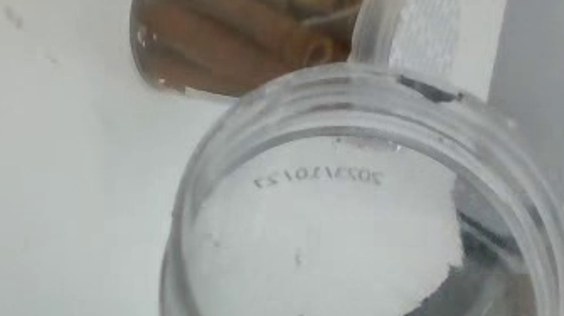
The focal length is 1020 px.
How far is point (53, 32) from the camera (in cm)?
39.2
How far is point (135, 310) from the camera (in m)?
0.49
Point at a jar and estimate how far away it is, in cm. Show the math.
Position in the image: (228, 22)
Edge pixels: (132, 15), (457, 40)
Apparent size = sqrt((457 - 132)^2 + (40 - 15)^2) = 326 px
True size: about 13.2 cm
Distance = focal length * true size / apparent size = 1020 * 13.2 / 326 = 41.3 cm
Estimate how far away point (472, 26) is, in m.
0.76
